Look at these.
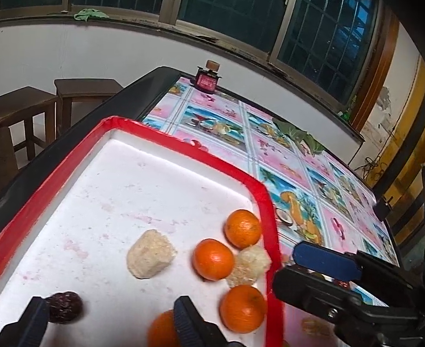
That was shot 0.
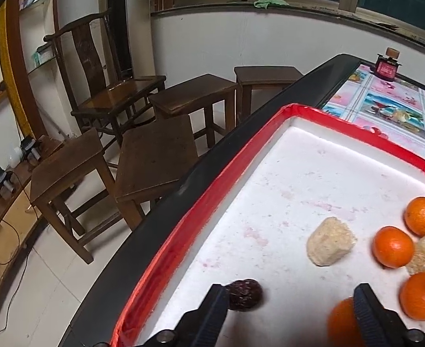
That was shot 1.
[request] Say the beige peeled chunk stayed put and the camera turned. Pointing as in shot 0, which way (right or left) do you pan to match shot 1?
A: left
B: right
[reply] A: left
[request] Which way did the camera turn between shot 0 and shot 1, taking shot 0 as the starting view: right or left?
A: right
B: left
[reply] B: left
